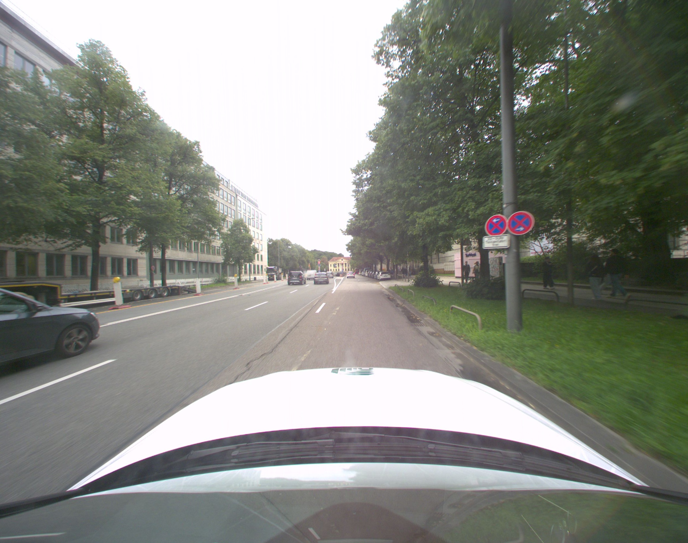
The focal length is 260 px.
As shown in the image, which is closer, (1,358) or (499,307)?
(1,358)

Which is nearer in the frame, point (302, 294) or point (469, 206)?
point (469, 206)

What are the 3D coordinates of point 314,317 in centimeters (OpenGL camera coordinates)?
(-114, -159, -867)

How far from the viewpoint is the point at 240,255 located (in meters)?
45.5

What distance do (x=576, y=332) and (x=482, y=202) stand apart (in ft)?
14.8

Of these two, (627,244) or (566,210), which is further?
(627,244)

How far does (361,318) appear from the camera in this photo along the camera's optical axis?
27.3ft

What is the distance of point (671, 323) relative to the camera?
5.27 metres

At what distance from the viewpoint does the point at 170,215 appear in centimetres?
1952

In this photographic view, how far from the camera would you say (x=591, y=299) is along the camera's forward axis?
9561mm

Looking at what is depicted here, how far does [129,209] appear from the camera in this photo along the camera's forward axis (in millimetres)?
19296

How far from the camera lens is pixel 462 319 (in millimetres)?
6038

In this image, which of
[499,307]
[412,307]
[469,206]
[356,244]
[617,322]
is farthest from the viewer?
[356,244]

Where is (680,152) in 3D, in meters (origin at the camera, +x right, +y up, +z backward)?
(3.53, 1.24, -2.75)

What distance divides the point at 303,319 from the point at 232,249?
41.5 meters

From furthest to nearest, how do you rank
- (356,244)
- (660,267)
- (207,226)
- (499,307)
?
(356,244)
(207,226)
(660,267)
(499,307)

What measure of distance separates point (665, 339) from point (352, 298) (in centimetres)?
1189

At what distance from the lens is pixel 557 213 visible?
708cm

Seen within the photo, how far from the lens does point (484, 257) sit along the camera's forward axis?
30.5m

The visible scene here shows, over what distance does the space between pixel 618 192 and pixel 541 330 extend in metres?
2.54

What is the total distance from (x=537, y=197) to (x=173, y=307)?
14.5 meters

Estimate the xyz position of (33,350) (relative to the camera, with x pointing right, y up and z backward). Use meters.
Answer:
(-5.10, -1.30, -4.17)

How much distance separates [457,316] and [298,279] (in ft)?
81.7
